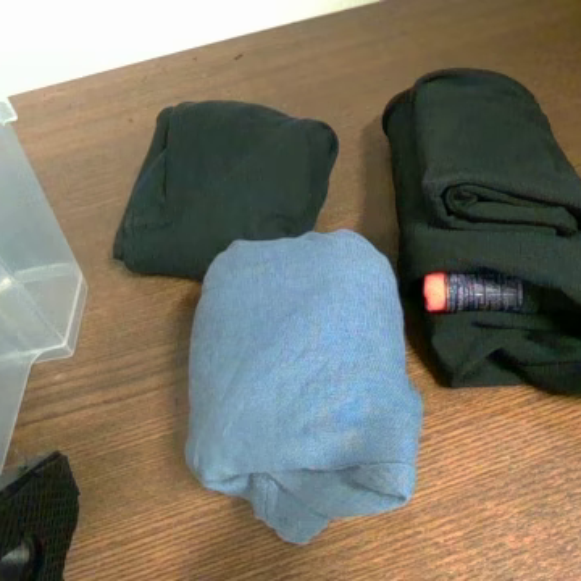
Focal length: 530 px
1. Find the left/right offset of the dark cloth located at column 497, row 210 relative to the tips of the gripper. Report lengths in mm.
right by 86
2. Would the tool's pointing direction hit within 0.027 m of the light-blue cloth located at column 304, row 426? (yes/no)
No.
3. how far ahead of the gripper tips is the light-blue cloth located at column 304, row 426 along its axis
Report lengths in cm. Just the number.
7.5
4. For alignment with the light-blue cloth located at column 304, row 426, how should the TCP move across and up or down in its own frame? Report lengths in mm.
left by 7, down by 49
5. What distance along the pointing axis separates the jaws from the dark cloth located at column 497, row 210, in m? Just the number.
0.181
